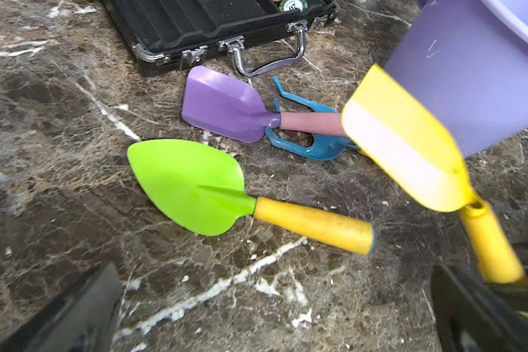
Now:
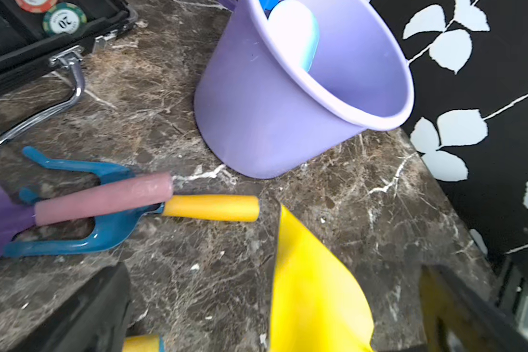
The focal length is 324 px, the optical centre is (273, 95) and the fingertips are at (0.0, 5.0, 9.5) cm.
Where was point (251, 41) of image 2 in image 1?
[458, 6]
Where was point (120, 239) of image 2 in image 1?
[331, 156]
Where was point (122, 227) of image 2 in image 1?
[330, 150]
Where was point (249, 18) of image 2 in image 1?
out of view
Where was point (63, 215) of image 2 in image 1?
[297, 125]
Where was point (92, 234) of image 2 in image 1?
[311, 147]
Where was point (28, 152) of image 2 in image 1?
[275, 80]
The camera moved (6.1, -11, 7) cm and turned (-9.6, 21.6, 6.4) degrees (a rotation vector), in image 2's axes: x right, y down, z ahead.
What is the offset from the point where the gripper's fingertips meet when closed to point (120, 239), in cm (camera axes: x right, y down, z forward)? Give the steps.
Same point in image 1: (331, 156)
Lens distortion: small
Corrected for the turn = (331, 156) rotated by (9.6, -21.6, -6.4) degrees = (211, 101)
Shift in y = 101 - 239 = -138 px
Pixels from centre = 101 - 95 = 6 px
Depth = (focal length * move down - pixels from centre * move ahead) / shift = (324 * (-11) - 6 * 7) / (-138) = (-3564 - 42) / (-138) = -3606 / (-138) = 26.1 cm
Right of the camera ≈ -12.3 cm
Down from the camera ≈ 10.9 cm
Offset = (right, down, depth) - fingertips = (-12.3, 10.9, 26.1) - (0.0, 5.0, 9.5) = (-12.3, 5.9, 16.6) cm
Between the fingers? no
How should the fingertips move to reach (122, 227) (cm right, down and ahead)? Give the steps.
Same point in image 1: (330, 150)
Lens distortion: small
Corrected for the turn = (330, 150) rotated by (9.6, -21.6, -6.4) degrees = (209, 95)
Shift in y = 95 - 227 = -132 px
Pixels from centre = 95 - 95 = 0 px
Depth = (focal length * move down - pixels from centre * move ahead) / shift = (324 * (-11) - 0 * 7) / (-132) = (-3564 - 0) / (-132) = -3564 / (-132) = 27.0 cm
Right of the camera ≈ -12.6 cm
Down from the camera ≈ 10.3 cm
Offset = (right, down, depth) - fingertips = (-12.6, 10.3, 27.0) - (0.0, 5.0, 9.5) = (-12.6, 5.3, 17.5) cm
Between the fingers? no
